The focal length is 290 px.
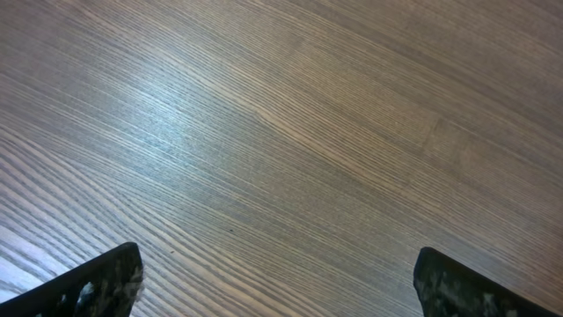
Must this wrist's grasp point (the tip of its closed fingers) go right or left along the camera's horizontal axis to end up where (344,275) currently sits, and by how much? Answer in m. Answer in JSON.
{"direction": "right", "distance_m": 0.058}

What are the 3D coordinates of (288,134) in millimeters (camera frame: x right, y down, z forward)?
(6, -24, 280)

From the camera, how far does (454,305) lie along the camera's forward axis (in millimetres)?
76

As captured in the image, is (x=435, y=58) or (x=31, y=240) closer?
(x=31, y=240)

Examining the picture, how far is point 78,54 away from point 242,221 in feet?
0.74

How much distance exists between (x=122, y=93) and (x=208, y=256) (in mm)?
174

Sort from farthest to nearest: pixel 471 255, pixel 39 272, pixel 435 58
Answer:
pixel 435 58 > pixel 471 255 > pixel 39 272

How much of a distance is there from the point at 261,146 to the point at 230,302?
0.468ft

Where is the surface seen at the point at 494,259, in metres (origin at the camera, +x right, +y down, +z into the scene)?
(0.209, 0.098, 0.277)

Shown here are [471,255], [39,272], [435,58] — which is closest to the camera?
[39,272]

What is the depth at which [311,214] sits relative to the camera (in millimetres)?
268

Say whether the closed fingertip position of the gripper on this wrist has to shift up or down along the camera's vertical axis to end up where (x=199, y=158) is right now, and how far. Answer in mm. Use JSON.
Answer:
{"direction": "up", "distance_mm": 35}

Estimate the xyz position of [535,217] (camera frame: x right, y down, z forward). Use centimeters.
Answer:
(25.9, 6.0, 28.9)

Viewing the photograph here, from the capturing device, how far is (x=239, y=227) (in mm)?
260

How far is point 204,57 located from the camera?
285 mm

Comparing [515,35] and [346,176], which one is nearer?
[346,176]

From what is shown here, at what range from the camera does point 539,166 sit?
299 millimetres

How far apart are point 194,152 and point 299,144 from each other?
10.0 cm

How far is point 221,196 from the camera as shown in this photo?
0.865 ft

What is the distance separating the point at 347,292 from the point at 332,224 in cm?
6.3

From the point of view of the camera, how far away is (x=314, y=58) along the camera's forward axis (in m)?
0.30

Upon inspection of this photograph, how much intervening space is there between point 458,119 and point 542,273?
171mm

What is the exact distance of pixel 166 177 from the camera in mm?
262

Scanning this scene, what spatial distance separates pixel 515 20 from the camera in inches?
12.92

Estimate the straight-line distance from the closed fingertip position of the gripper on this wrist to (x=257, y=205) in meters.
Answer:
0.17

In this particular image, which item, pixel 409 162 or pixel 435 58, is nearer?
pixel 409 162

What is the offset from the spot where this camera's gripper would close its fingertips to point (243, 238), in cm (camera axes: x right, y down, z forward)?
(-3.4, 3.8, 16.4)
